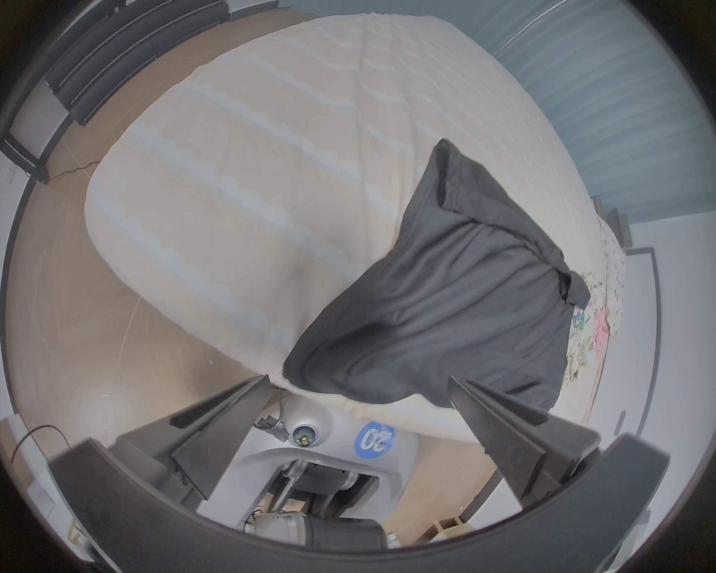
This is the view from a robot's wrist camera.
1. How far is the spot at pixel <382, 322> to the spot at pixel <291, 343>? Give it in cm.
The distance separating the spot at pixel <382, 322> and the spot at pixel <291, 343> is roughly 7.6 cm.
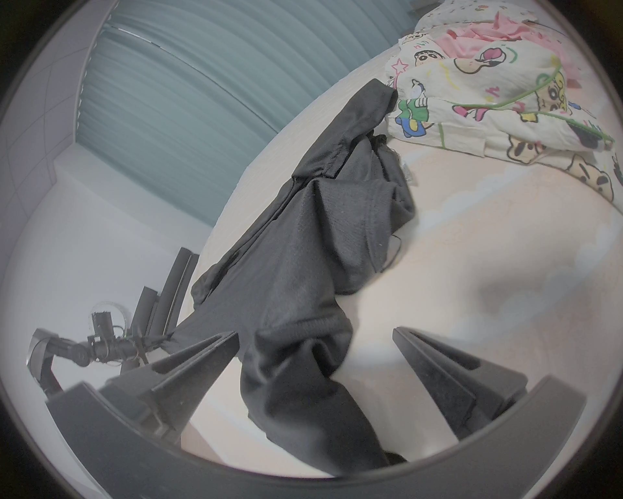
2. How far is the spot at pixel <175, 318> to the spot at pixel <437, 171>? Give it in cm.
The distance separating the spot at pixel <175, 318> and the spot at pixel <437, 171> is roughly 222.2 cm.
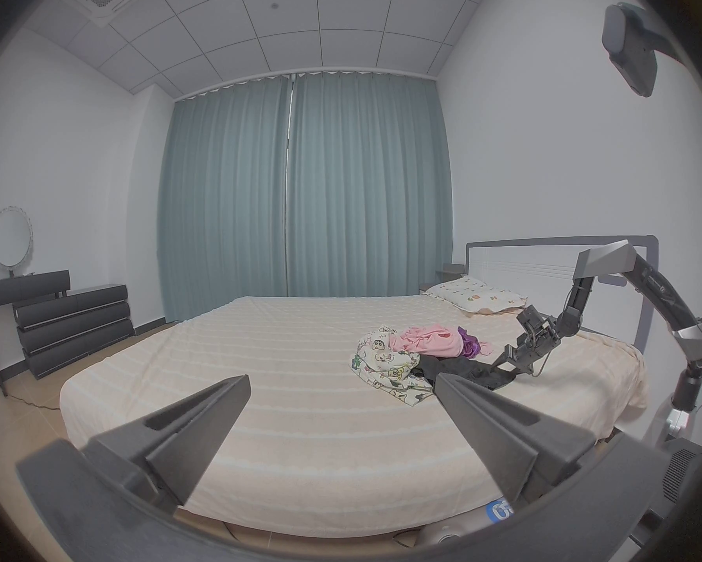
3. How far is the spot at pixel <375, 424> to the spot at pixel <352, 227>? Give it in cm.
The distance separating the spot at pixel <375, 424> and the spot at pixel <352, 227> is roughly 175.6 cm.
